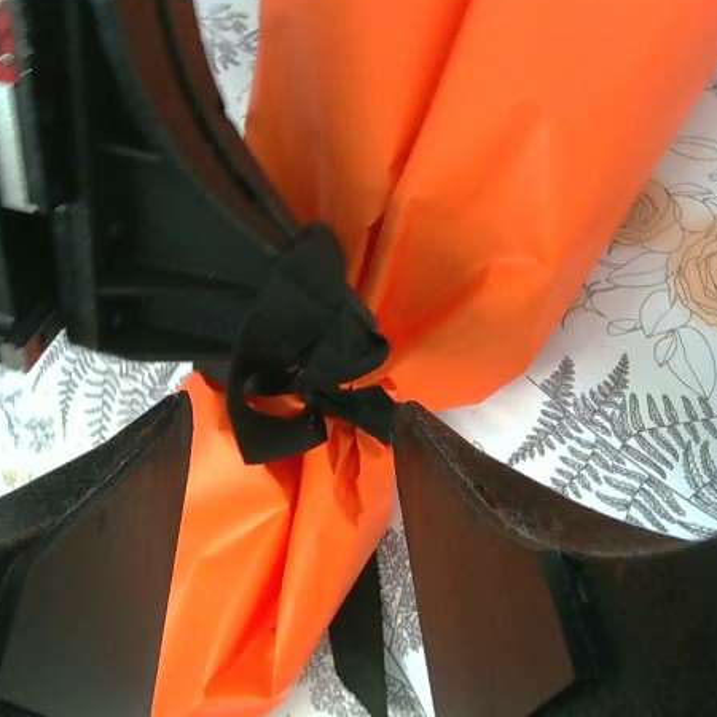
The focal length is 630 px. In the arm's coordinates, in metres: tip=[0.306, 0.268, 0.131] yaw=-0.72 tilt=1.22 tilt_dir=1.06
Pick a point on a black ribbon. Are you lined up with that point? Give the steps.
Black ribbon: pixel (303, 351)
Where the gripper would land if lowered straight down: (441, 456)
Offset right in the image: about -0.013 m
Offset up in the image: about 0.024 m
Image right, in the arm's axes = (cos(yaw), sin(yaw)) = (cos(-0.72), sin(-0.72)) = (0.752, -0.659)
Image up, in the arm's axes = (-sin(yaw), cos(yaw)) = (0.659, 0.752)
Move = offset right * image right + offset up * image up = -0.013 * (0.752, -0.659) + 0.024 * (0.659, 0.752) = (0.006, 0.027) m
Target = tip + move = (0.306, 0.268) + (0.006, 0.027) = (0.312, 0.295) m
Distance to move = sqrt(0.006^2 + 0.027^2) = 0.028 m
Lined up (within 0.02 m)? 0.028 >= 0.02, so no
